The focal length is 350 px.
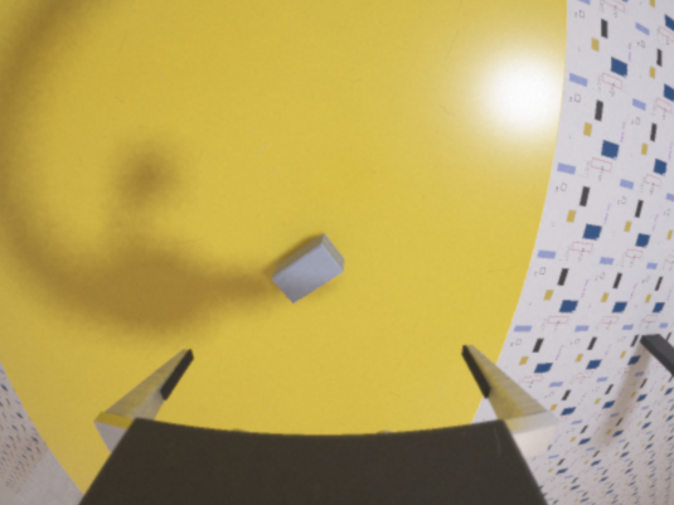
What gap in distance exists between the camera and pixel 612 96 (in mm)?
717

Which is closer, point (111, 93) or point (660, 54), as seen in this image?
point (111, 93)

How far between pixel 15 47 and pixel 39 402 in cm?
42.7

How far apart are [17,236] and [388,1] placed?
1.184 ft

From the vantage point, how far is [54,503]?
0.974m

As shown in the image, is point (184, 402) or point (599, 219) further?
point (599, 219)

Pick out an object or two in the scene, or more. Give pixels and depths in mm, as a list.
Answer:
- block [309,268]: 199 mm

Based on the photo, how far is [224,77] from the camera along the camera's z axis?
180 mm

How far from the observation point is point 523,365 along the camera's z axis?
1.064 metres

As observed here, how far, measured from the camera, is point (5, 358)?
0.972 feet

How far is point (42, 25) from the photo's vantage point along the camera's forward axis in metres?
0.161

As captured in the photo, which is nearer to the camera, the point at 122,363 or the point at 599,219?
the point at 122,363

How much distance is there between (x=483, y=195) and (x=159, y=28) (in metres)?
0.233

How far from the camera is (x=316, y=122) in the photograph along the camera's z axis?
0.189 meters

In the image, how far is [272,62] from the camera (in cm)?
17.6

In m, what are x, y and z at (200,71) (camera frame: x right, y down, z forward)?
(-0.083, -0.109, 0.179)

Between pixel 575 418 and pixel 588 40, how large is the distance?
1.502m

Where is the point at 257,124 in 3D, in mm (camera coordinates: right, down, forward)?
(-47, -75, 190)
